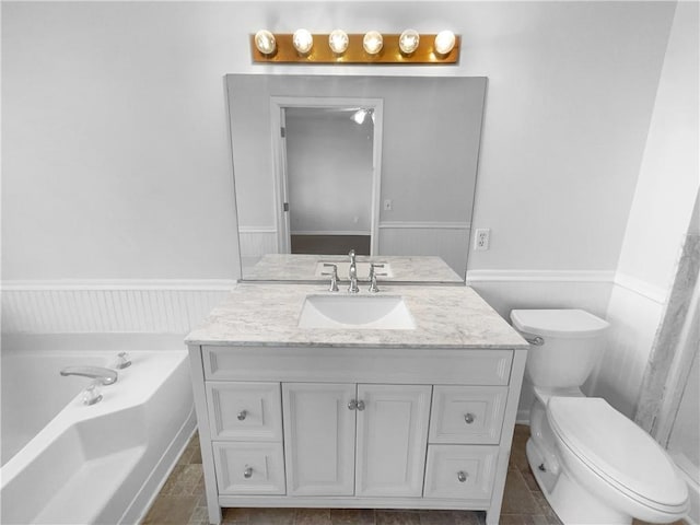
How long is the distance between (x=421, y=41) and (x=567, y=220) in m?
1.06

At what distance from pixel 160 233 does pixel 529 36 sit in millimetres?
1873

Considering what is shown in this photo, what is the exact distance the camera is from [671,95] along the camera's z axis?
1.37 metres

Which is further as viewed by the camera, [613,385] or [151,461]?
[613,385]

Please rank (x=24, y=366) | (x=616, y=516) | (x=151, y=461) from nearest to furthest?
(x=616, y=516) < (x=151, y=461) < (x=24, y=366)

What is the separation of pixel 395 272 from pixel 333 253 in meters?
0.32

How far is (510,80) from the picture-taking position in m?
1.41

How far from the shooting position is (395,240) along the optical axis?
1579mm

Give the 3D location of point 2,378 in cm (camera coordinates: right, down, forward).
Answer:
(-174, 59, 165)

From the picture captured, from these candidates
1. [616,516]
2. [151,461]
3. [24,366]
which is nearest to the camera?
[616,516]

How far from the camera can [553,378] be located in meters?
1.51

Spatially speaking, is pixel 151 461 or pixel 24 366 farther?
pixel 24 366

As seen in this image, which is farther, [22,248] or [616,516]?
[22,248]

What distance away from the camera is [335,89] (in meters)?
1.42

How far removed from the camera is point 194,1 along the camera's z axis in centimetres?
134

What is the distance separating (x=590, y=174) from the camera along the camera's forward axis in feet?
4.98

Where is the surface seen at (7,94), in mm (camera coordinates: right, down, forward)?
(-1469, -719, 1408)

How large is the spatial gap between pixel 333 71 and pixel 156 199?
1002mm

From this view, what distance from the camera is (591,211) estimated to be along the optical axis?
1.57m

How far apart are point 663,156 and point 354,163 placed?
1.33m

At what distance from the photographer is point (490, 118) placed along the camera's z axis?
1.46m

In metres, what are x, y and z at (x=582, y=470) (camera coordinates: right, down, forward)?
(0.81, 0.73, 1.14)

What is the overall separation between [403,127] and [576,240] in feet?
3.31
